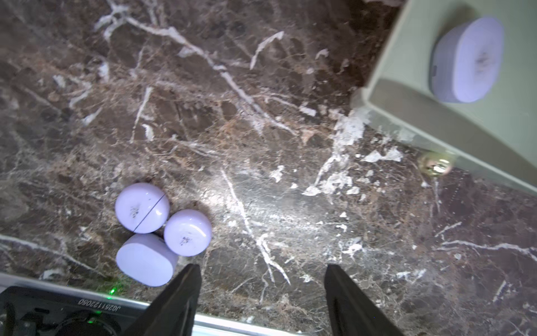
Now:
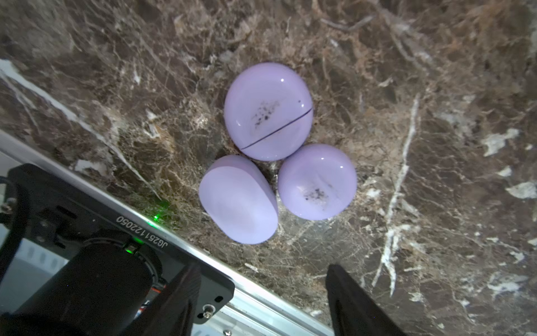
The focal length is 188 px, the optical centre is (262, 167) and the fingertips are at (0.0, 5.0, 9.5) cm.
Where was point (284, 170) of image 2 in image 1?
[165, 232]
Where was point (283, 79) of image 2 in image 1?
[137, 192]
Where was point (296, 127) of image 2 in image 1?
[154, 211]
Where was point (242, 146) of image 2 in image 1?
[132, 230]
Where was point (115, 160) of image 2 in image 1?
[68, 262]
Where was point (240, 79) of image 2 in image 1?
[119, 196]
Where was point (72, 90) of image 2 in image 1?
[32, 231]
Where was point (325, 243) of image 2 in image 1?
[224, 264]
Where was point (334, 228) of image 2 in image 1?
[223, 253]
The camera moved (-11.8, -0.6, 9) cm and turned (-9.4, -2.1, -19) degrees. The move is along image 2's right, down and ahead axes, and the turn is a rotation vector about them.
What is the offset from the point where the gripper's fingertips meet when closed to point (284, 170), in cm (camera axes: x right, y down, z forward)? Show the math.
Match in image 1: (165, 232)
Lens distortion: small
With the camera's turn undone = (165, 232) rotated by (9.4, 2.1, 19) degrees = (166, 167)
Shift in x = 166 - 284 = -118 px
Pixels from centre = 166 - 262 = -96 px
Depth = (focal length * move right - pixels from centre * move ahead) / shift = (188 * (-11.8) - (-96) * 9) / (-118) = (-2218.4 - (-864)) / (-118) = -1354.4 / (-118) = 11.5 cm
Right of the camera = (x - centre x) * depth / focal length = (284 - 262) * 11.5 / 188 = 1.3 cm
Down from the camera = (y - centre y) * depth / focal length = (170 - 167) * 11.5 / 188 = 0.2 cm
Offset = (right, down, depth) - fingertips = (1.3, 0.2, 11.5) - (0.0, 5.0, 9.5) = (1.3, -4.8, 2.0) cm
Between the fingers? no
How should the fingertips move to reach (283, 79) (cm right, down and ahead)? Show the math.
Match in image 1: (137, 192)
Lens distortion: small
With the camera's turn undone = (137, 192) rotated by (9.4, 2.1, 19) degrees = (149, 121)
Shift in x = 149 - 283 = -134 px
Pixels from centre = 149 - 262 = -113 px
Depth = (focal length * move right - pixels from centre * move ahead) / shift = (188 * (-11.8) - (-113) * 9) / (-134) = (-2218.4 - (-1017)) / (-134) = -1201.4 / (-134) = 9.0 cm
Right of the camera ≈ 1.0 cm
Down from the camera ≈ -3.9 cm
Offset = (right, down, depth) - fingertips = (1.0, -3.9, 9.0) - (0.0, 5.0, 9.5) = (1.0, -8.9, -0.5) cm
Between the fingers? no
